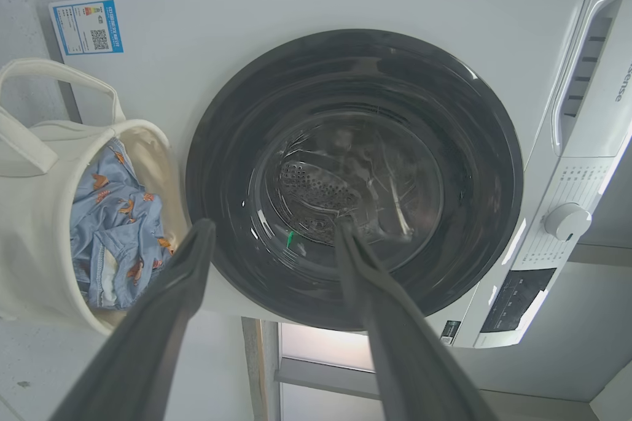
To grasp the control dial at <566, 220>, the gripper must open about 5.5 centimetres.
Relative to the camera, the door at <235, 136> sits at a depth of 43.5 centimetres.
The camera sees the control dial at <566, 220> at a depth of 40.9 centimetres.
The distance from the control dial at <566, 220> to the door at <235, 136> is 48.2 centimetres.
